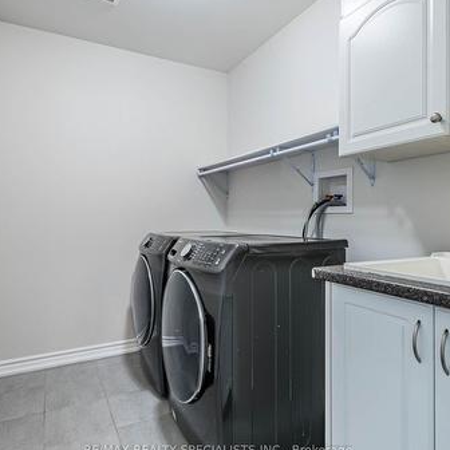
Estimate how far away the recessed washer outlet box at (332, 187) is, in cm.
201.4
